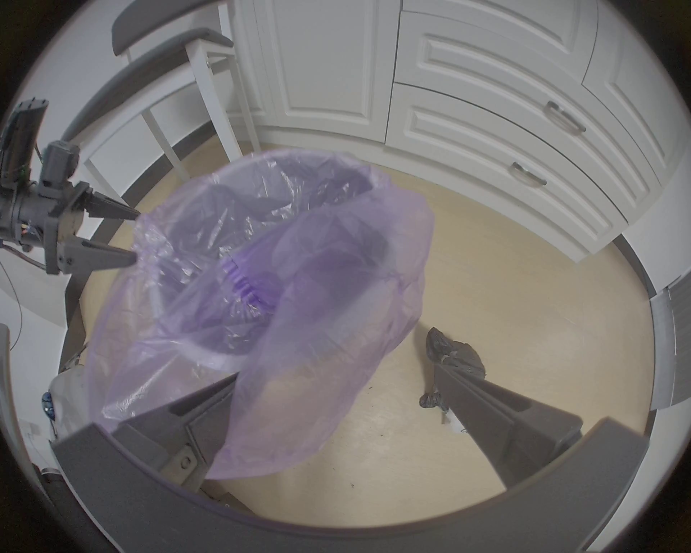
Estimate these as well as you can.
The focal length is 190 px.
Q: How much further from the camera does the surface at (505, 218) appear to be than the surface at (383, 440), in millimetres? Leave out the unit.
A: 210
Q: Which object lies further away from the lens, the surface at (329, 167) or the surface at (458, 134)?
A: surface at (458, 134)
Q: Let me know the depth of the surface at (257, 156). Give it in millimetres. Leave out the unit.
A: 182
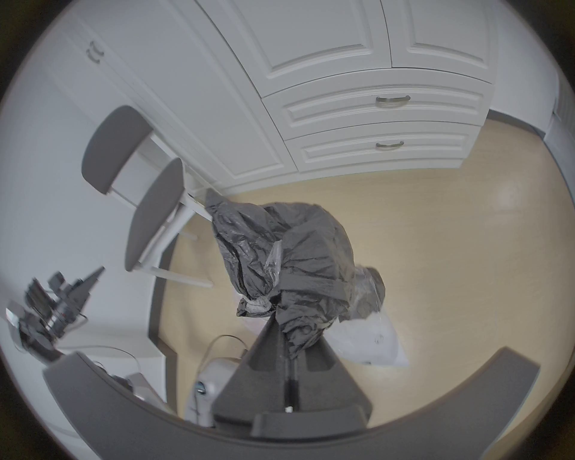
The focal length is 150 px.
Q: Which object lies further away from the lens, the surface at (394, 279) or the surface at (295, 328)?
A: surface at (394, 279)
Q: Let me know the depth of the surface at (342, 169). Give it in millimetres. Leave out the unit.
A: 660
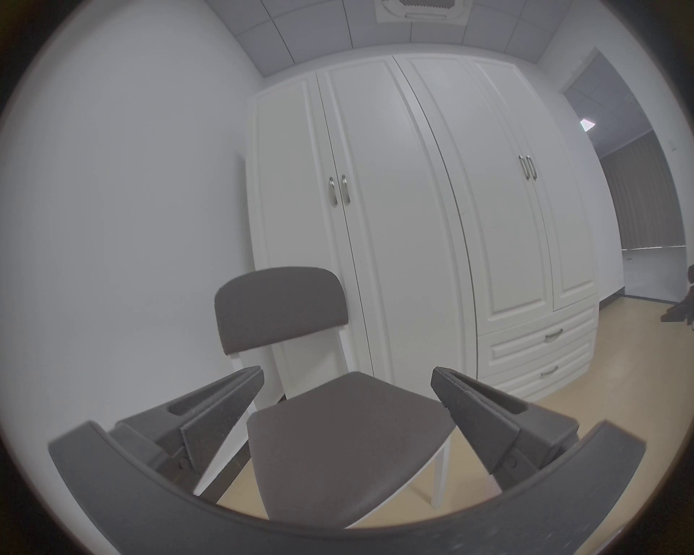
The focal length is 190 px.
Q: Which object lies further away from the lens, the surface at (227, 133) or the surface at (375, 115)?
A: surface at (227, 133)
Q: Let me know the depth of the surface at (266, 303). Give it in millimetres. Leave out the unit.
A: 475
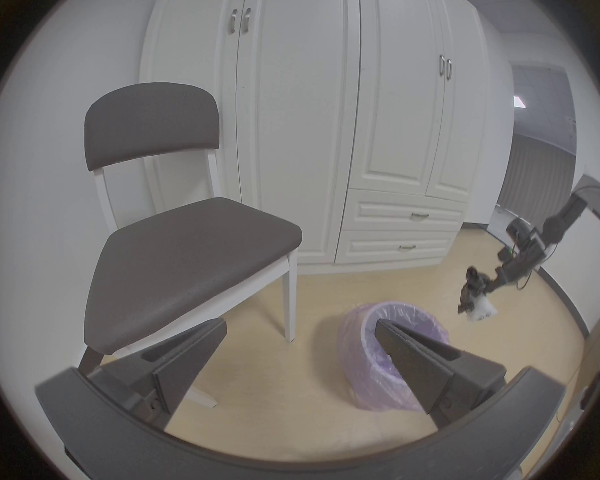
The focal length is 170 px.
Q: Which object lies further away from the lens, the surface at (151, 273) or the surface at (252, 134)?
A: surface at (252, 134)
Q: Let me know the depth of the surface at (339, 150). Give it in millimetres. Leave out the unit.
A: 531
